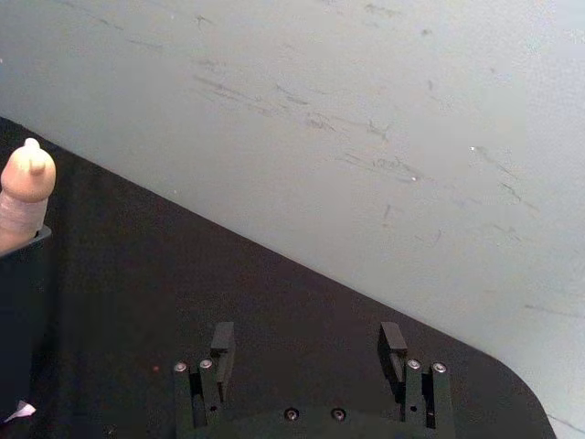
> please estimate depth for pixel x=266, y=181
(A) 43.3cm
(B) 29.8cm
(A)
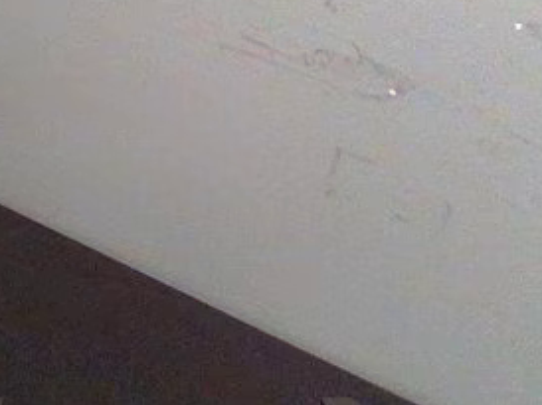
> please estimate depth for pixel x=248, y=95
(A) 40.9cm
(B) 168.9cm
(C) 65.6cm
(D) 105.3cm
(A)
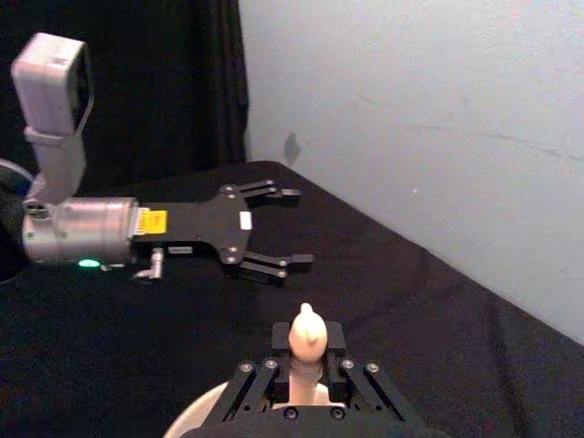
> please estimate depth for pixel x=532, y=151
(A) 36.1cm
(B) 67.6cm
(A)
